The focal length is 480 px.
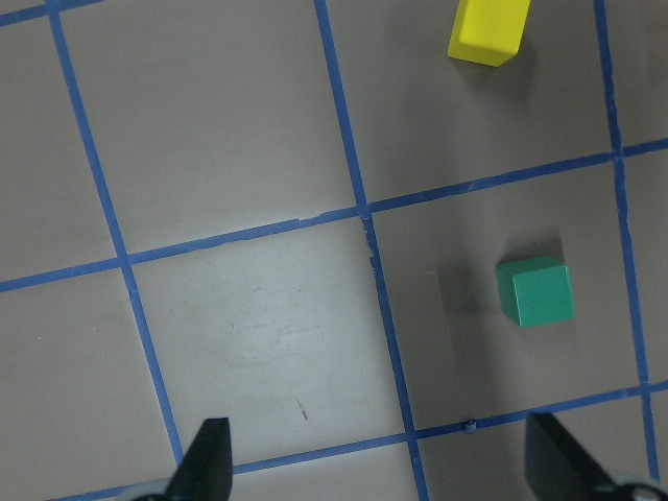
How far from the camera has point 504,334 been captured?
48.1cm

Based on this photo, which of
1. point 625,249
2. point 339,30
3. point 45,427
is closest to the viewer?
point 339,30

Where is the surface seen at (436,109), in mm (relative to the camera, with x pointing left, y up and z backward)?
(-92, 132, -447)

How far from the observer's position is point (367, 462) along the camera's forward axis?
19.84 inches

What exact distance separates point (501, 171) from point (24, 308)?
19.10 inches

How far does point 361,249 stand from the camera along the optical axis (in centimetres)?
46.9

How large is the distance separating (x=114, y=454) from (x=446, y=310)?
375 mm

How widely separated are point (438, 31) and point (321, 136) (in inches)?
5.52

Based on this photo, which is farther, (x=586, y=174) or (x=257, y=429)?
(x=257, y=429)

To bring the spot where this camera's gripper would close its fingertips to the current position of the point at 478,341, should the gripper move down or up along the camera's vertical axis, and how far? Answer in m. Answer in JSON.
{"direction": "down", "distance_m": 0.032}

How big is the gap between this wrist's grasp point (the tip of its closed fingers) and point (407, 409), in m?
0.355

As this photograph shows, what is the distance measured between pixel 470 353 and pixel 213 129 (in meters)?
0.330

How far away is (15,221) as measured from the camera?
0.467m

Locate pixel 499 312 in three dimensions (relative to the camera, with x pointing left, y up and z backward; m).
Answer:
(-0.160, -0.059, -0.477)

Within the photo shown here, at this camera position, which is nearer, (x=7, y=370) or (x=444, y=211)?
(x=444, y=211)

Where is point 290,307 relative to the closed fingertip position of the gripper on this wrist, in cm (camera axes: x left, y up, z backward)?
(5.8, 0.3, -31.8)

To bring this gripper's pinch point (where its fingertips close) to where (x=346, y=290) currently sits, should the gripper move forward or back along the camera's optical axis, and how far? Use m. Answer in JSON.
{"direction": "forward", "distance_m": 0.315}

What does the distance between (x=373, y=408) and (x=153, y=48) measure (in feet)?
1.329

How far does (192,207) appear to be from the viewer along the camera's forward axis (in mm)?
464

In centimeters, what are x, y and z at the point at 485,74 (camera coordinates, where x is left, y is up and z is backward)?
(-13.6, 16.2, -44.2)

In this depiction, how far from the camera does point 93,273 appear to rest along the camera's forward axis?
1.558 feet

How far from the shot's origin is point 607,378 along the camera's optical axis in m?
0.487

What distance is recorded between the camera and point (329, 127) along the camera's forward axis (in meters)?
0.451

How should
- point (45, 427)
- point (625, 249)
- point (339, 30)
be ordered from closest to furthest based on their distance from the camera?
point (339, 30)
point (625, 249)
point (45, 427)

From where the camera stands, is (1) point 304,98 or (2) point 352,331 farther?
(2) point 352,331

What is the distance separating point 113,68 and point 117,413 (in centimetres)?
34.1

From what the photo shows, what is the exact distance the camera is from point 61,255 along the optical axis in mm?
472
